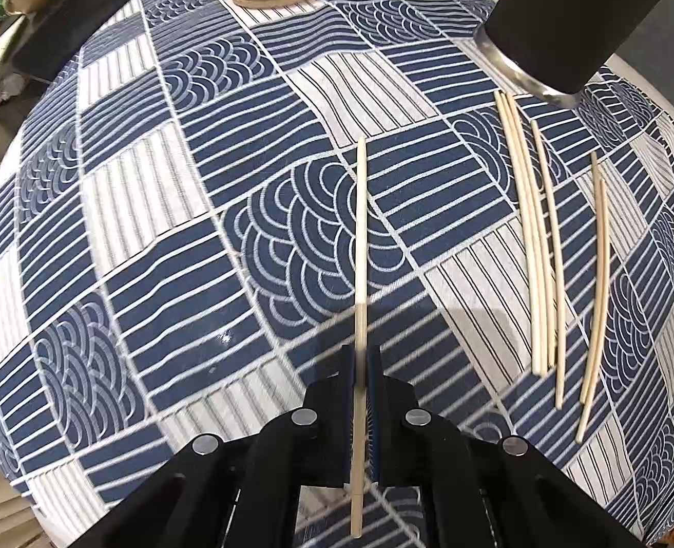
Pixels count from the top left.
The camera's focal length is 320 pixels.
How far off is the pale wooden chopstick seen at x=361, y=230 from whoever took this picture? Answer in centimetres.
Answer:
Along the camera's viewing axis, the pale wooden chopstick seen at x=361, y=230 is 15.6 cm out.
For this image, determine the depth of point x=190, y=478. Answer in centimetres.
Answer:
The camera is separated from point x=190, y=478 by 5.2 cm.
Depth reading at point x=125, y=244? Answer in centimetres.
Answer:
The distance from the camera to point x=125, y=244 is 14.7 cm.
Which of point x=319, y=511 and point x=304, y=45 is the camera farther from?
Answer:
Between point x=304, y=45 and point x=319, y=511, the one that lies farther from the camera is point x=304, y=45.
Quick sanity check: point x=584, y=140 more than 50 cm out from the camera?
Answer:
No.
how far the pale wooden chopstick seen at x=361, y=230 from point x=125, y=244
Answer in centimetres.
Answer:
Going straight from the pale wooden chopstick seen at x=361, y=230 to point x=125, y=244 covers 13.1 cm.
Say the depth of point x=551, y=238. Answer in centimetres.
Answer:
From where the picture was taken, point x=551, y=238 is about 16.4 cm away.
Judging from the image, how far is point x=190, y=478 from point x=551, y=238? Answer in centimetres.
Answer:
Point x=551, y=238 lies at a distance from point x=190, y=478 of about 21.0 cm.
